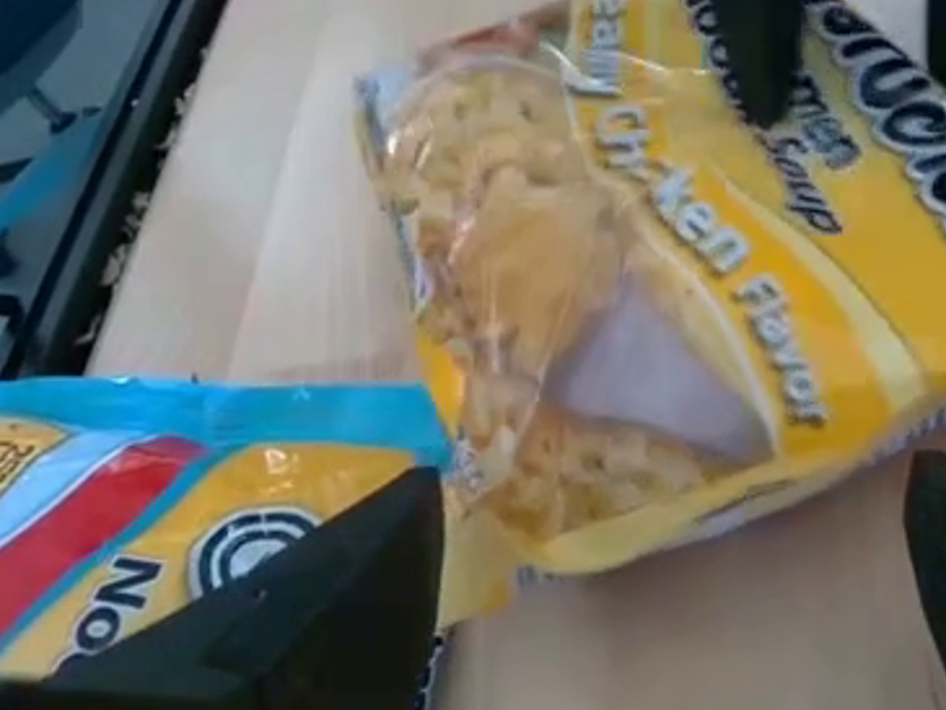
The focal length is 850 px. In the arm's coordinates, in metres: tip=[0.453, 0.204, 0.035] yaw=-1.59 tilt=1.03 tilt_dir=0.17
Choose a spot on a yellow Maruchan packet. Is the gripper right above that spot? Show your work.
Yellow Maruchan packet: pixel (726, 296)
Where the gripper would land: (666, 534)
Gap right in the image ≈ 0.013 m
Gap up in the image ≈ 0.028 m
Image right, in the arm's axes = (cos(yaw), sin(yaw)) = (cos(-1.59), sin(-1.59)) = (-0.019, -1.000)
Image up, in the arm's axes = (-sin(yaw), cos(yaw)) = (1.000, -0.019)
Move = gap right × image right + gap up × image up = 0.013 × (-0.019, -1.000) + 0.028 × (1.000, -0.019) = (0.028, -0.014) m
New position = tip + move = (0.453, 0.204) + (0.028, -0.014) = (0.481, 0.190) m
Length of the move = √(0.028² + (-0.014)²) = 0.031 m
Lined up (within 0.02 m)? 0.031 ≥ 0.02, so no
